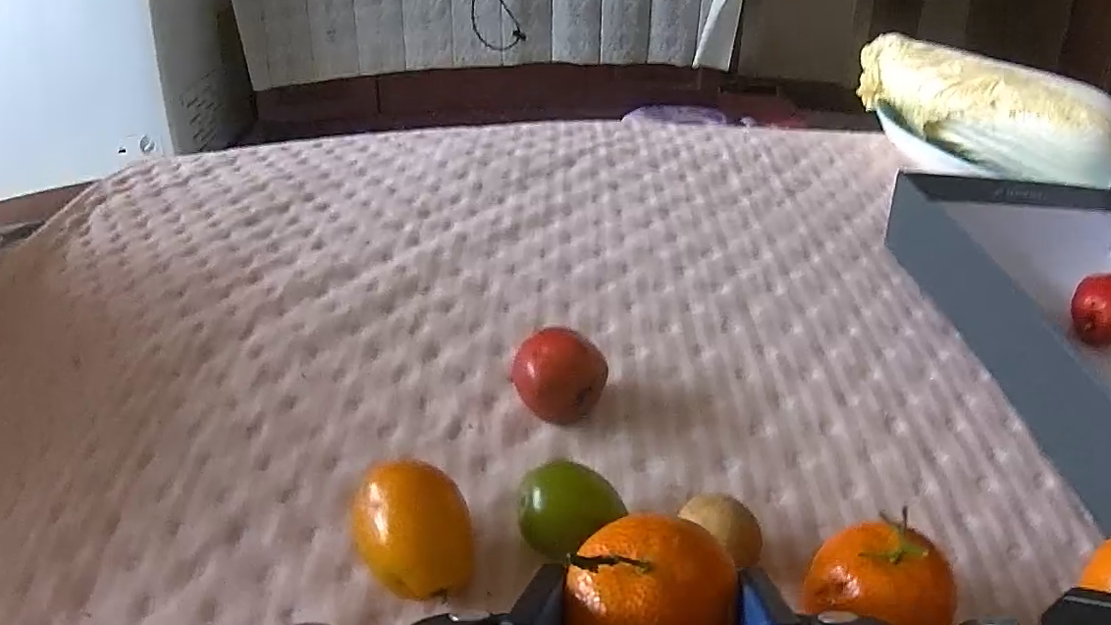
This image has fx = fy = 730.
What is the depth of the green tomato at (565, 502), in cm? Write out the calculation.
True size ≈ 2.7 cm
Opposite edges: (521, 535), (600, 476)
Size in pixels = √((600 − 521)² + (535 − 476)²) = 99 px
Depth = focal length × true size ÷ size in pixels = 730 × 2.7 ÷ 99 = 19.9 cm
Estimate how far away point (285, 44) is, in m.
1.446
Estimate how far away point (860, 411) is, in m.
0.263
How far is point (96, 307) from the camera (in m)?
0.284
